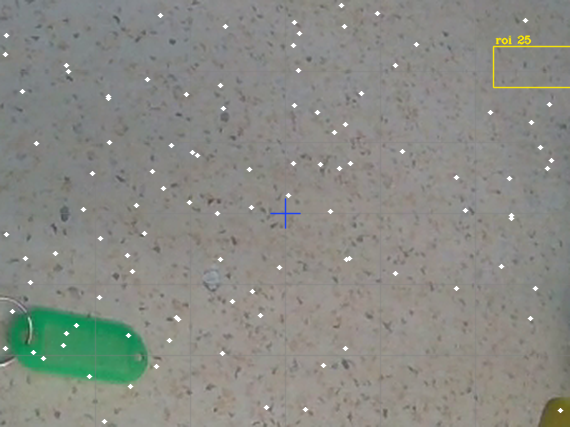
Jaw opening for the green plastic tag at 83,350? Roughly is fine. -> About 2 cm.
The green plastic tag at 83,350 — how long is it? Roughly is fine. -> About 5 cm.
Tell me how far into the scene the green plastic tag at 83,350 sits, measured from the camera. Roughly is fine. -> About 22 cm.
